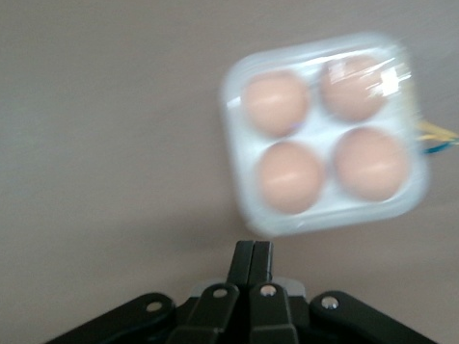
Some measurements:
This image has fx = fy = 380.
> Can I get the width of the egg @ (372, 165)? Report lengths in cm. No need to be exact.
4 centimetres
> What's the z-distance of the egg @ (372, 165) from the camera? Report lengths in cm. No need to be exact.
20 centimetres
